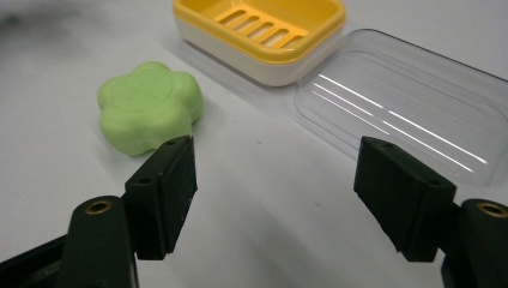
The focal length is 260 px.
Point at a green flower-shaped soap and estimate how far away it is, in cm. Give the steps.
Location: (150, 99)
Endpoints: (101, 126), (197, 86)
Size in the image = sqrt((197 - 101)**2 + (126 - 86)**2) = 104 px
Actual size ~ 6.0 cm
Distance from the camera = focal length * actual size / size in the image = 260 * 6.0 / 104 = 15.0 cm
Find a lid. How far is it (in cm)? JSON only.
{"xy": [388, 93], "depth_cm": 19.5}
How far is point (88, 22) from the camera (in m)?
0.272
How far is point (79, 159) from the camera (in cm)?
17.2
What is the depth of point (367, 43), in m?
0.232
